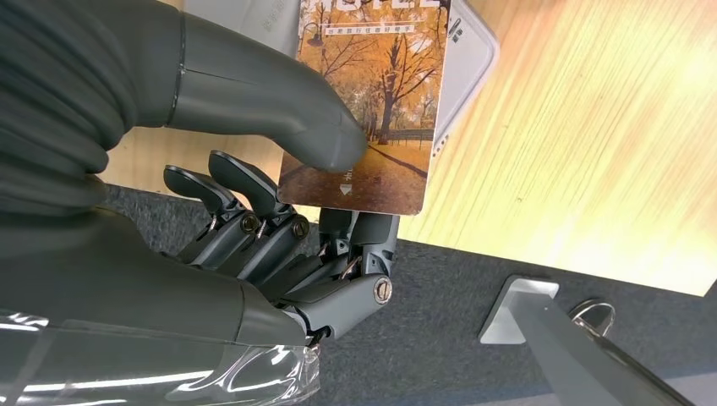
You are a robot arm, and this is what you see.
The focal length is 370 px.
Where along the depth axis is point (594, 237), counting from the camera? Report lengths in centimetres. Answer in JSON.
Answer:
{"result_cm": 33.2}
